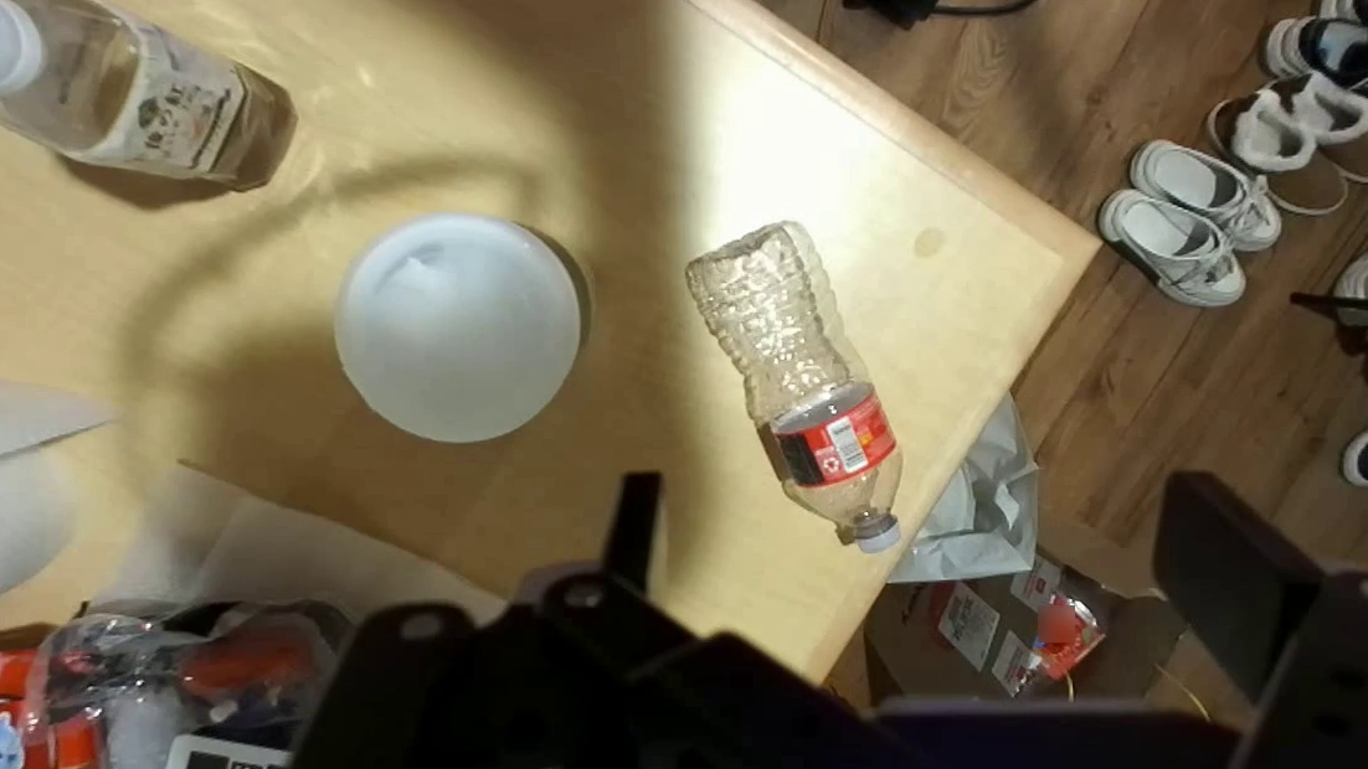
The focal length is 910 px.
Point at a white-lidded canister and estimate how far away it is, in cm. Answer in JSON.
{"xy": [457, 328], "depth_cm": 32.6}
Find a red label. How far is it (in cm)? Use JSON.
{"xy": [834, 437], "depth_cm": 52.1}
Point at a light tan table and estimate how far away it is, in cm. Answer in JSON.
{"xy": [967, 252], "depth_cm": 56.5}
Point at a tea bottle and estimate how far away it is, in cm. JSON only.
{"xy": [183, 109], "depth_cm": 37.4}
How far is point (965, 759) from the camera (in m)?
0.089
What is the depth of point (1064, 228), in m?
0.572
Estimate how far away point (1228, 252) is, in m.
1.342
